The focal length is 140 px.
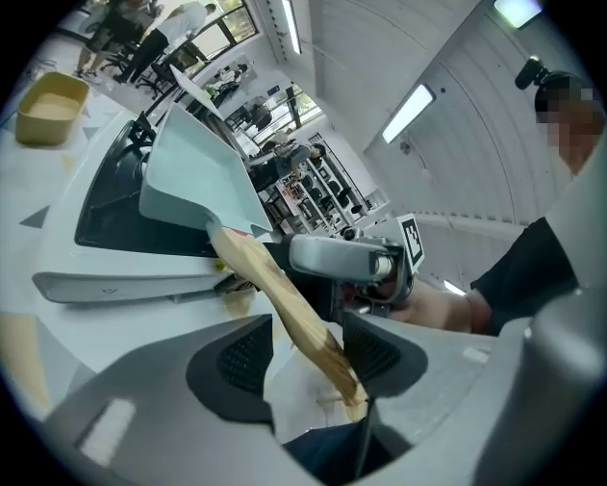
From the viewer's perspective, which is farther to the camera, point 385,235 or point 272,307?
point 272,307

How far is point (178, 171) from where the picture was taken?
0.137 meters

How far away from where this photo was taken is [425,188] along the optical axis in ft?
6.633

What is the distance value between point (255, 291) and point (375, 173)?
372.6 centimetres

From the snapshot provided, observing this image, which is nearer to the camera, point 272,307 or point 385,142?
point 272,307

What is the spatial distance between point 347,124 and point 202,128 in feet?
12.830

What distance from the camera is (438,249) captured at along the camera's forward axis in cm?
252.2

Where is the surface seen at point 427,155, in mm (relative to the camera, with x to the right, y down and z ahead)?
(1846, -1318, 1573)

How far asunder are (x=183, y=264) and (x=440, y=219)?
10.065 feet

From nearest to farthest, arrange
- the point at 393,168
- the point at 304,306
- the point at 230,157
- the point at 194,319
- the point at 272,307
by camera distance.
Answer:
1. the point at 304,306
2. the point at 194,319
3. the point at 230,157
4. the point at 272,307
5. the point at 393,168

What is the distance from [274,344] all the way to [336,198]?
2.922 m

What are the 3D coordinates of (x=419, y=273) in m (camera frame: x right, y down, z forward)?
(3.690, 0.978, 3.825)

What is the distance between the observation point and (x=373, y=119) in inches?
80.12

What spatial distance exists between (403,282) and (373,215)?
3519 millimetres

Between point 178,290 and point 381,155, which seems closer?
point 178,290

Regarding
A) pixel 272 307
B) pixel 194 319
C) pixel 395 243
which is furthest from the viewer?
pixel 272 307

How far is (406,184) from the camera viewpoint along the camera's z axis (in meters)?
2.494

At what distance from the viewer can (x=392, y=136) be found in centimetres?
159.9

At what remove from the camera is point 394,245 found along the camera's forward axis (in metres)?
0.130

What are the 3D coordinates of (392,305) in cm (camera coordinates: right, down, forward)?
(10.9, 7.7, 15.5)

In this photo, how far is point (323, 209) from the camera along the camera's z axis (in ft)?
9.971

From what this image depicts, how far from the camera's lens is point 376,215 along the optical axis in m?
3.204

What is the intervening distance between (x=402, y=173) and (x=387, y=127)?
119.1 centimetres
